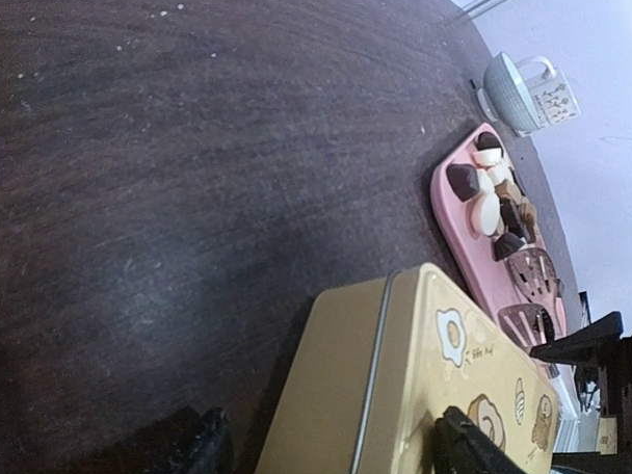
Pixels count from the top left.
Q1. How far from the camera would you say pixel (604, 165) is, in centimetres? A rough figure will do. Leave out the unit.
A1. 56

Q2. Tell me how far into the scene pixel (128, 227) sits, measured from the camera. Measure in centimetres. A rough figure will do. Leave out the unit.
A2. 10

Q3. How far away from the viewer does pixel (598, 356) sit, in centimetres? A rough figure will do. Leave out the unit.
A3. 21

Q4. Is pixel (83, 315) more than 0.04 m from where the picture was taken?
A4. yes

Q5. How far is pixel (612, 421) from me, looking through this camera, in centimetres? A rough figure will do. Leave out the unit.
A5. 57

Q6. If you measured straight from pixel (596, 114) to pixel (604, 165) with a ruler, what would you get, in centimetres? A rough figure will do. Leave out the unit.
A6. 11

